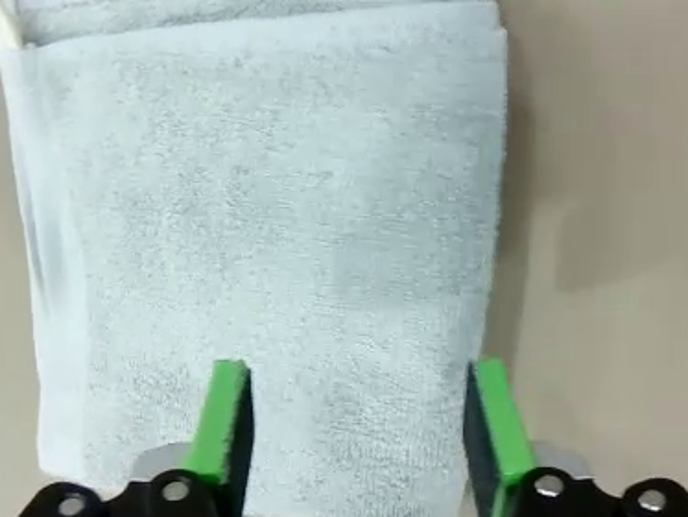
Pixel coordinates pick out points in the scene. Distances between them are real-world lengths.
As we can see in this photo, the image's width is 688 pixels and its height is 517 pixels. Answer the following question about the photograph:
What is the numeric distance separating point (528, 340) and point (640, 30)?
0.10 metres

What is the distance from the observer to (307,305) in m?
0.19

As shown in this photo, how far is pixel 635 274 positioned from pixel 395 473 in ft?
0.30

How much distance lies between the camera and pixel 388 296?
18.0 cm

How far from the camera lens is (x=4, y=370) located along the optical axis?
11.82 inches

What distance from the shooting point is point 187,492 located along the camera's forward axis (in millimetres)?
99

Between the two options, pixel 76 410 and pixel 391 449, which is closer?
pixel 391 449

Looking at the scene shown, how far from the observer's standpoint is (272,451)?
19.9 centimetres

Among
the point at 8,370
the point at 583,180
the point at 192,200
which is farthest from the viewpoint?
the point at 8,370

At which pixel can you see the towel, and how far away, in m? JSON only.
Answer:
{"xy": [257, 192], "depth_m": 0.183}

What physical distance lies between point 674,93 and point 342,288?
10.4cm

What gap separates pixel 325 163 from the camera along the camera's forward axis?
172mm

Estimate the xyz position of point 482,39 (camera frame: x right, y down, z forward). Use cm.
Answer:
(3.2, -5.1, 14.9)

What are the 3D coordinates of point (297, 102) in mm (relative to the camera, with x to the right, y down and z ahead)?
(-12, -40, 168)

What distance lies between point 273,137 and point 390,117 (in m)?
0.03

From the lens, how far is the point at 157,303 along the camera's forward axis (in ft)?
0.69

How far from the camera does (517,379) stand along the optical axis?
0.665 ft

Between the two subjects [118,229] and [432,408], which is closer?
[432,408]
